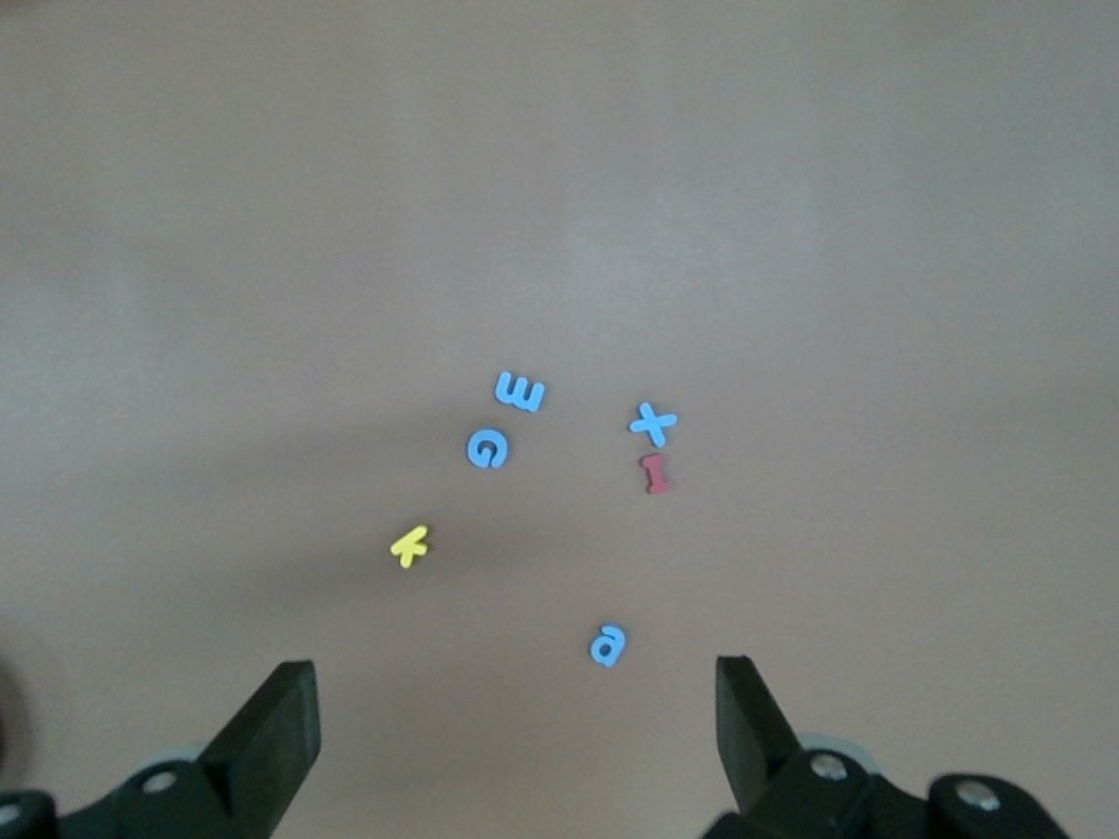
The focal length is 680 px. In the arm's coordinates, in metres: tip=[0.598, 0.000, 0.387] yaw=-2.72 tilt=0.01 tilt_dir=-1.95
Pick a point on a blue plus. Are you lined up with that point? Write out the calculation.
Blue plus: at (651, 423)
Where the gripper would land: (540, 444)
Gap right in the picture: about 0.090 m
Gap up in the picture: about 0.017 m
Picture right, in the arm's axes = (cos(yaw), sin(yaw)) = (cos(-2.72), sin(-2.72)) = (-0.912, -0.409)
Picture up, in the arm's axes = (-sin(yaw), cos(yaw)) = (0.409, -0.912)
Move = gap right * picture right + gap up * picture up = 0.090 * (-0.912, -0.409) + 0.017 * (0.409, -0.912) = (-0.075, -0.052) m
New position = tip + move = (0.598, 0.000) + (-0.075, -0.052) = (0.523, -0.052) m
Length of the move = sqrt((-0.075)^2 + (-0.052)^2) = 0.091 m
Lined up (within 0.02 m)? 0.091 >= 0.02, so no
